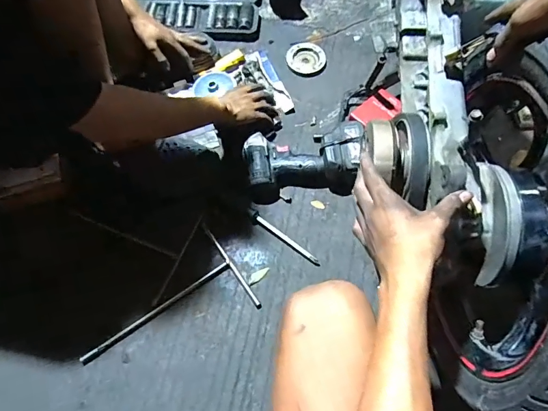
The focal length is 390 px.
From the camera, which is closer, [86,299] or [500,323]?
[500,323]

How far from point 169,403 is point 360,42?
870 millimetres

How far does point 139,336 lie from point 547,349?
60.4 cm

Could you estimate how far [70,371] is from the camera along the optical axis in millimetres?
669

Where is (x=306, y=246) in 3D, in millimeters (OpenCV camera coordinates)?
(62, 78, 758)

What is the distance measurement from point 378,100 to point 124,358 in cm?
69.3

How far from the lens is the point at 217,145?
836 millimetres

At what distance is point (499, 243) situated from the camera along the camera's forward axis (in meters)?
0.458

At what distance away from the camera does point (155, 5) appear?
977 mm

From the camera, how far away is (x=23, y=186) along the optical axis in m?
0.732

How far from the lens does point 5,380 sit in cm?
65.5

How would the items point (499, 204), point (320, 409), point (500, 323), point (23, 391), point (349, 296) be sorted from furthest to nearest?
point (23, 391), point (500, 323), point (499, 204), point (349, 296), point (320, 409)

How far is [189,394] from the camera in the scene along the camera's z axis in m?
0.658

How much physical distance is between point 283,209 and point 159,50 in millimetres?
421

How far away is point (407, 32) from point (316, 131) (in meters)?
0.267

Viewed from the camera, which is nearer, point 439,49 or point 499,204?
point 499,204

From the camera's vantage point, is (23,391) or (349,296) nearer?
(349,296)

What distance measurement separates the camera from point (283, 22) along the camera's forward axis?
989mm

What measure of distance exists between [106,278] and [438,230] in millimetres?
589

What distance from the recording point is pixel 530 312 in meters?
0.482

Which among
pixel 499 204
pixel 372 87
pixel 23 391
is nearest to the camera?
pixel 499 204

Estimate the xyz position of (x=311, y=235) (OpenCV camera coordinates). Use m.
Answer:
(0.072, 0.059, 0.767)

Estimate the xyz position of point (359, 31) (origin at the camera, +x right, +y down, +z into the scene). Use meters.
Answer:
(0.208, -0.426, 0.963)
